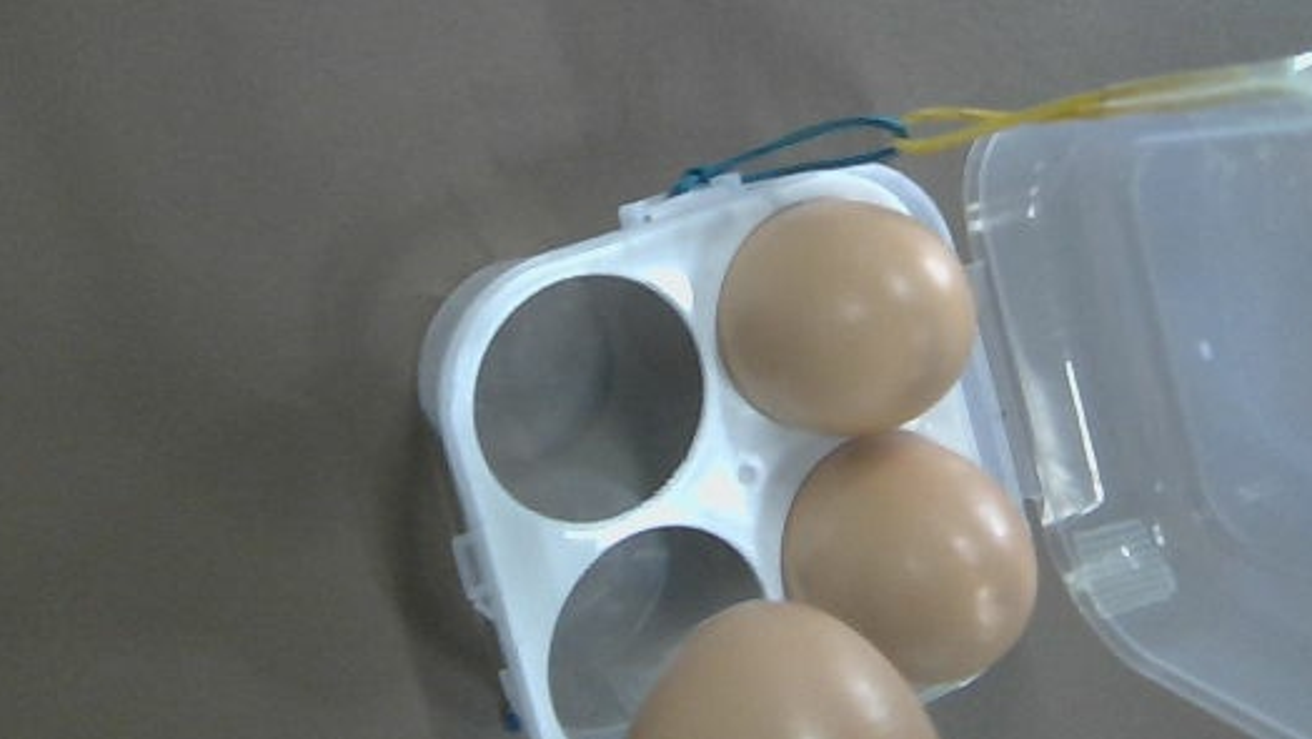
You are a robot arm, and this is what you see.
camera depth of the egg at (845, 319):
200 mm
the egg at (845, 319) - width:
45 mm
